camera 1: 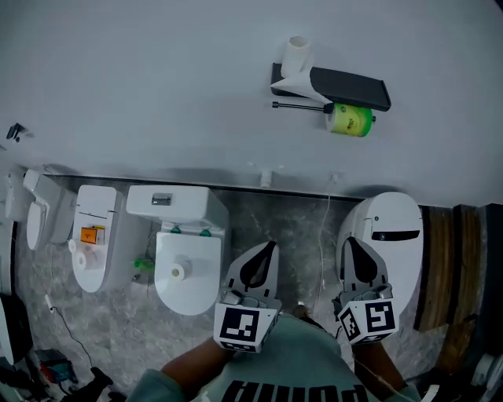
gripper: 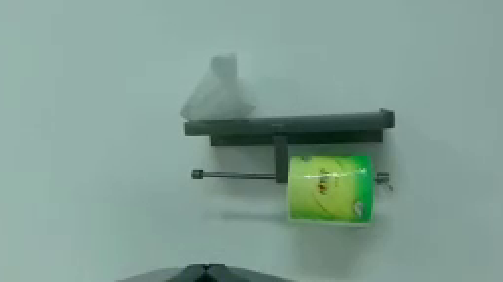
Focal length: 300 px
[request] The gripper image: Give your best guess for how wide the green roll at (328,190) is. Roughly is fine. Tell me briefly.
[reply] Around 4 inches, I'd say.
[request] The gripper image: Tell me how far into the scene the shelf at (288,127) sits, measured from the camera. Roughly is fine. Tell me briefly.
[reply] The depth is 15 inches.
